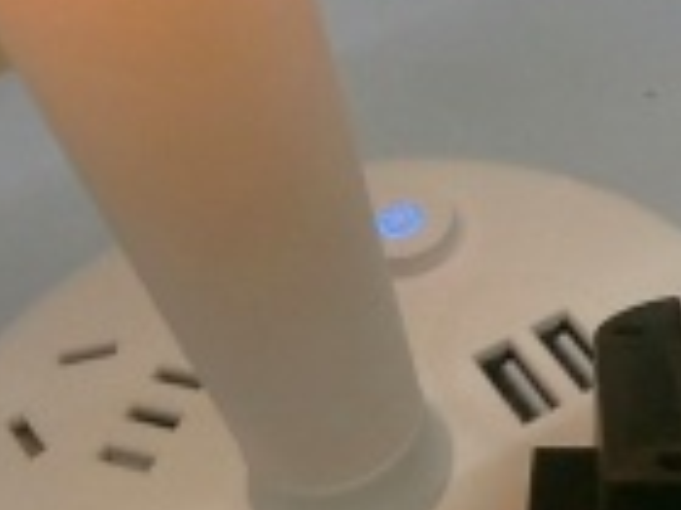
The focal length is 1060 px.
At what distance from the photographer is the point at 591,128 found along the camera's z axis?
8.07 inches

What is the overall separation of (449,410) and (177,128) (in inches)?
2.34

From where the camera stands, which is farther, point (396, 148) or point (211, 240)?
point (396, 148)

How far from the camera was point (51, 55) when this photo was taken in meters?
0.079

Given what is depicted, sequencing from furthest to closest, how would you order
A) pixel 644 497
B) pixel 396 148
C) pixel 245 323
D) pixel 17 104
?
pixel 17 104, pixel 396 148, pixel 245 323, pixel 644 497

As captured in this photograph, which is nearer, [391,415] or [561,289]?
[391,415]

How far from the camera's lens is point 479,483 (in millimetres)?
121

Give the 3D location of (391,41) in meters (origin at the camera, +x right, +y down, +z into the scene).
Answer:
(0.012, -0.046, 0.238)

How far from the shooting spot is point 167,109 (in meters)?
0.081

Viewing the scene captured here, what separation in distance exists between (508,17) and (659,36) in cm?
3.4

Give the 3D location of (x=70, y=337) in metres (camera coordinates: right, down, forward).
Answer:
(-0.035, 0.012, 0.152)

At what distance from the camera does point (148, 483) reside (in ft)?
0.430

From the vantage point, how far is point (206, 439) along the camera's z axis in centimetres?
13.4

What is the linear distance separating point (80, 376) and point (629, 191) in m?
0.100

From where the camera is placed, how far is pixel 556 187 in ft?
0.501

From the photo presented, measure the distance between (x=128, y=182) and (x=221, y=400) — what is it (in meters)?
0.030

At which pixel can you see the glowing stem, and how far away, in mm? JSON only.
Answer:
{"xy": [211, 211], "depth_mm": 87}

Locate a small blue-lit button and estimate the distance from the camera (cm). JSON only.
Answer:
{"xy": [406, 221], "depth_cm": 15.1}

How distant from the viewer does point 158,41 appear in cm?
7.7
